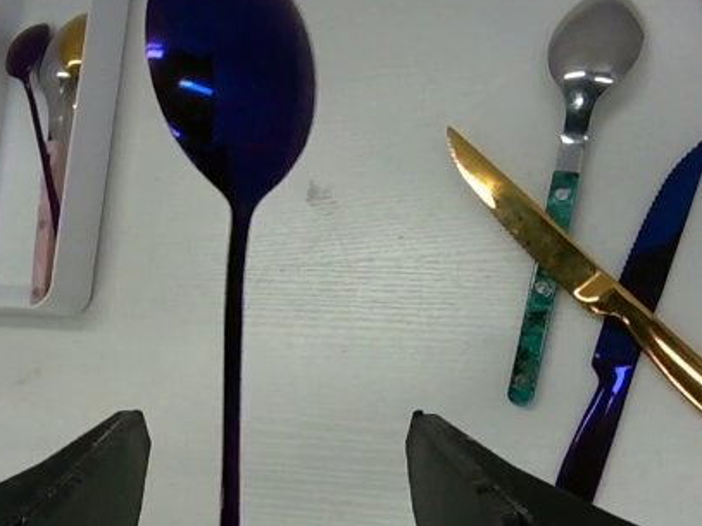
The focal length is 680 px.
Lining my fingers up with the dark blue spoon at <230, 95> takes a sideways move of 1.0 centimetres to the left.
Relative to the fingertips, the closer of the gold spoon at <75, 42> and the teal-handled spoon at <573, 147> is the teal-handled spoon.
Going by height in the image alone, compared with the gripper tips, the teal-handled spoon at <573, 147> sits higher.
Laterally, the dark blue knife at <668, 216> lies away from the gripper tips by 18.1 centimetres to the right.
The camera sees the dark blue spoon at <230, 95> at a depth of 14.5 centimetres.
